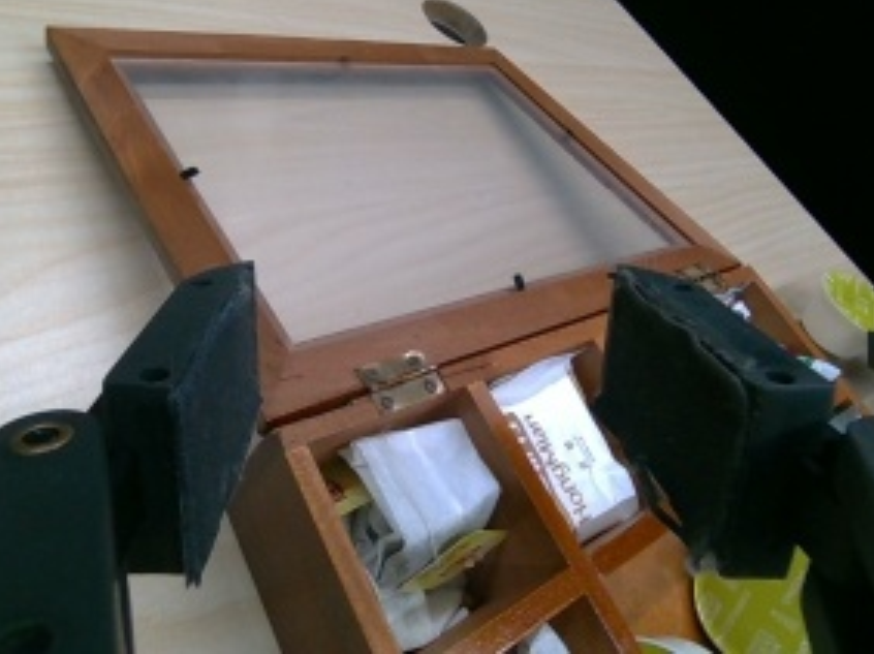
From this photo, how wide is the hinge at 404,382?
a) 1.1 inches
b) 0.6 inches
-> b) 0.6 inches
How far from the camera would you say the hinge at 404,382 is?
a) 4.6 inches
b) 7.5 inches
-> b) 7.5 inches
